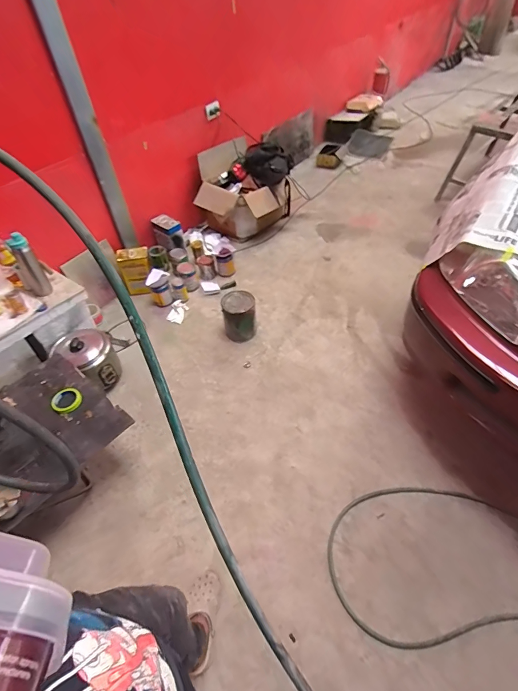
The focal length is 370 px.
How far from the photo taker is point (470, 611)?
3.656 ft

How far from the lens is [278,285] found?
209.2 centimetres

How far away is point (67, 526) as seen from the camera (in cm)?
130.5

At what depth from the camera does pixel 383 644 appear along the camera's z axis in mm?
1072

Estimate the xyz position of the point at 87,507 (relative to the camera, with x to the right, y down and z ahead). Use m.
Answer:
(-0.627, 0.589, 1.332)

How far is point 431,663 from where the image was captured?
103.6cm

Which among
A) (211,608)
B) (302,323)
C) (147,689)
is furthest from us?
(302,323)

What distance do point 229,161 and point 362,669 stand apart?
2732 mm

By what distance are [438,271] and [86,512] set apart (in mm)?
1506

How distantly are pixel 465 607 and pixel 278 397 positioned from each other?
37.00 inches

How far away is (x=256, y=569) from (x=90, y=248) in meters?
1.167

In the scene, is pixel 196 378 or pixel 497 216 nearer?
pixel 497 216

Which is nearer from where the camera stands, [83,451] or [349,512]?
[83,451]

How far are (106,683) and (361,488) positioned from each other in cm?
121.4

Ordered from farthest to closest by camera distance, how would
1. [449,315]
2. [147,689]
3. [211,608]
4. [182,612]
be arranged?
[449,315]
[211,608]
[182,612]
[147,689]

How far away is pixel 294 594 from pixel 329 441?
0.536 metres

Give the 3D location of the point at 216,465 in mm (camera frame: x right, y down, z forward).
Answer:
(-164, 469, 1424)

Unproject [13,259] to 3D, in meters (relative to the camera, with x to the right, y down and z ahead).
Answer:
(-0.965, -0.336, 1.435)

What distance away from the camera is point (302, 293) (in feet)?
6.669

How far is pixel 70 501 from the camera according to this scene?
1.272 metres

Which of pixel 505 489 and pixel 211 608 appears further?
pixel 505 489

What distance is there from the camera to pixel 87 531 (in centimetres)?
129.4

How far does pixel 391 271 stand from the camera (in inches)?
83.88
